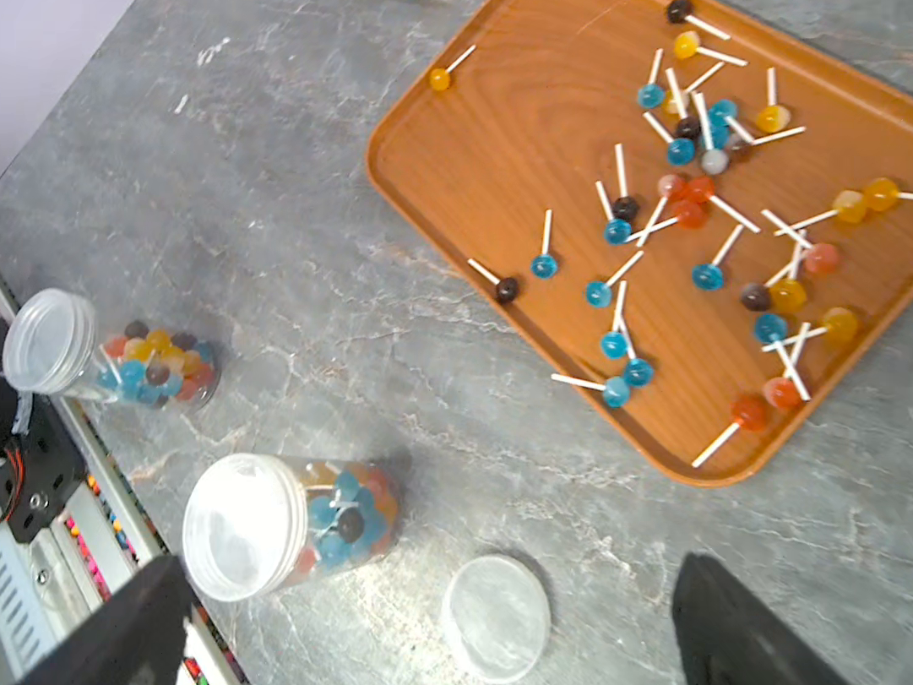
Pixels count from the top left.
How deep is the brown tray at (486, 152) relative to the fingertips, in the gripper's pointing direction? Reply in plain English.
Looking down the gripper's axis, the fingertips are behind the brown tray at (486, 152) by 0.320 metres.
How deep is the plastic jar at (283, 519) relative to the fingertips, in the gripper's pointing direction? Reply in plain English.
Looking down the gripper's axis, the fingertips are behind the plastic jar at (283, 519) by 0.110 metres.
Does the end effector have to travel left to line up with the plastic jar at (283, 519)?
Yes.
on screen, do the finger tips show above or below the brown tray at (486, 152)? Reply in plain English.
In the 2D image, the finger tips are below the brown tray at (486, 152).
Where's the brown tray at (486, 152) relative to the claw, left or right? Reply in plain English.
Relative to my fingers, the brown tray at (486, 152) is on my right.
